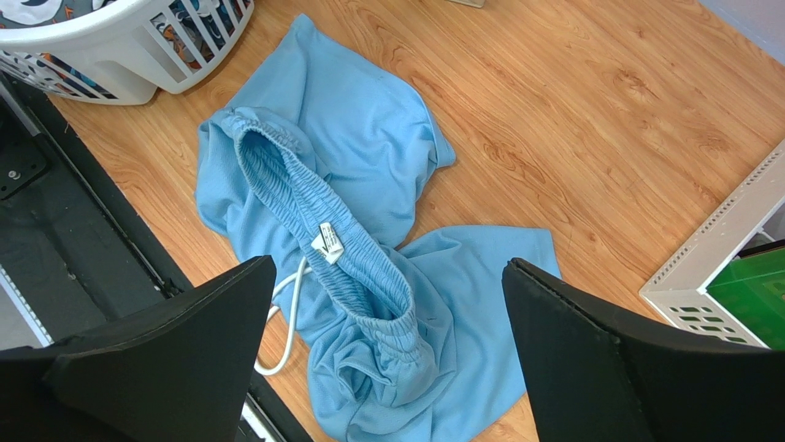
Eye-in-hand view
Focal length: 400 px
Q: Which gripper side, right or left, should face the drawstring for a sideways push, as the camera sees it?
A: left
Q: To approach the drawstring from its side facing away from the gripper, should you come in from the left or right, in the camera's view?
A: left
